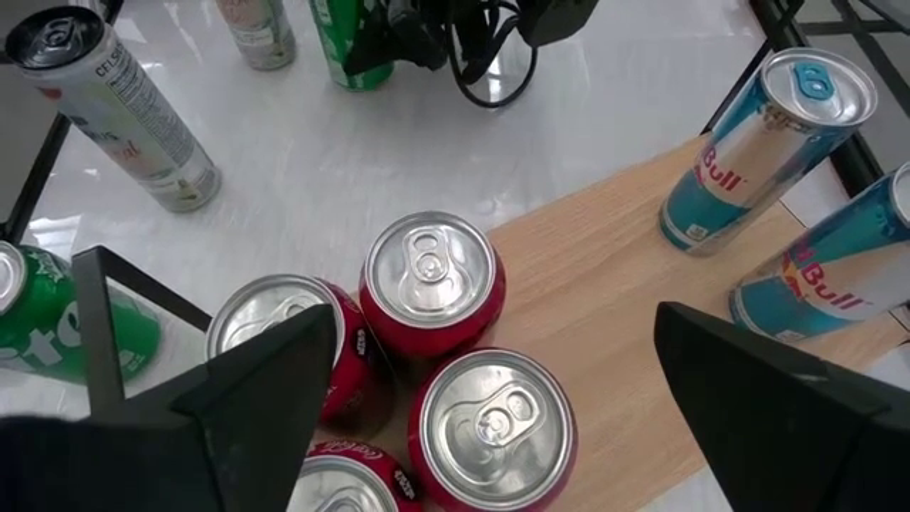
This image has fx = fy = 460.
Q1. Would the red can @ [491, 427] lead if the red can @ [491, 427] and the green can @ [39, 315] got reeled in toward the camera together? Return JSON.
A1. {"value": "yes"}

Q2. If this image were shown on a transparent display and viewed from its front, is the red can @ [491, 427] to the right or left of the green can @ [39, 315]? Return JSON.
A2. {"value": "right"}

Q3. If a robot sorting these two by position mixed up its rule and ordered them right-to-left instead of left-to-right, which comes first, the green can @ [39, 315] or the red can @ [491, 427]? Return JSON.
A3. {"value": "the red can"}

